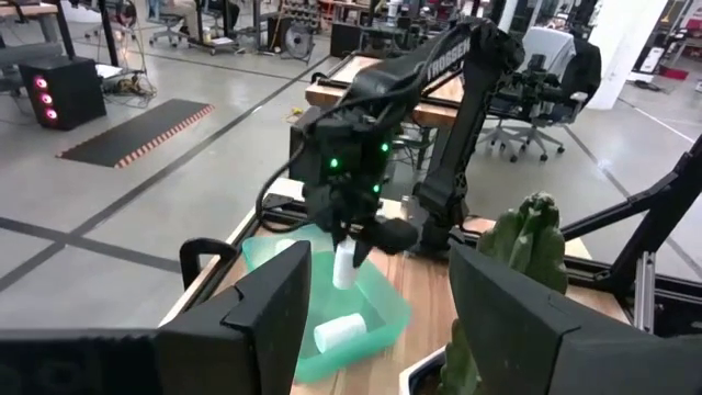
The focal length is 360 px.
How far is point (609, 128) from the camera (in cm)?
495.5
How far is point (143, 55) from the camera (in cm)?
498.8
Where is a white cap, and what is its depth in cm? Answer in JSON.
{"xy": [344, 328], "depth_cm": 52.0}
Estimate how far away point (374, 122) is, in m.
0.43
